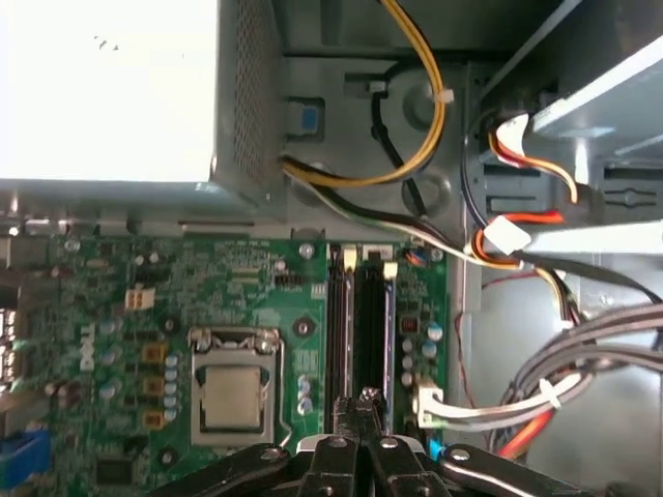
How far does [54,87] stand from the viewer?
88 millimetres

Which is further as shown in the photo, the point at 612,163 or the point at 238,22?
the point at 612,163

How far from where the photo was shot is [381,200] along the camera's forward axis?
0.797 feet

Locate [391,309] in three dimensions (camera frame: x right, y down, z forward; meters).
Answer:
(0.031, 0.028, 0.209)

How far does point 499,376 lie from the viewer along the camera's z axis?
0.247 metres

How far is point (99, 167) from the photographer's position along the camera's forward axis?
89 millimetres

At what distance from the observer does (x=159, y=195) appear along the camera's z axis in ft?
0.380

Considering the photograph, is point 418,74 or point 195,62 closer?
point 195,62

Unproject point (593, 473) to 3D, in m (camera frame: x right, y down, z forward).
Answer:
(0.164, 0.137, 0.253)

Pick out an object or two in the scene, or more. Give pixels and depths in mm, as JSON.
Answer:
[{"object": "motherboard", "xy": [208, 291], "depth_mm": 231}, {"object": "processor socket", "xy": [230, 398], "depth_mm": 225}]

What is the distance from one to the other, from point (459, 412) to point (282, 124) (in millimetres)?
169

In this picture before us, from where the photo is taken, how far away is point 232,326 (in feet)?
0.754

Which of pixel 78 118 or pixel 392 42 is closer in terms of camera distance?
pixel 78 118

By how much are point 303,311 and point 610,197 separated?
191 mm

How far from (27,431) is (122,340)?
72 millimetres

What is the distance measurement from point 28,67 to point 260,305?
161 mm

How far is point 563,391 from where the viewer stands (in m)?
0.174

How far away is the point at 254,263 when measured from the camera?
0.231 metres
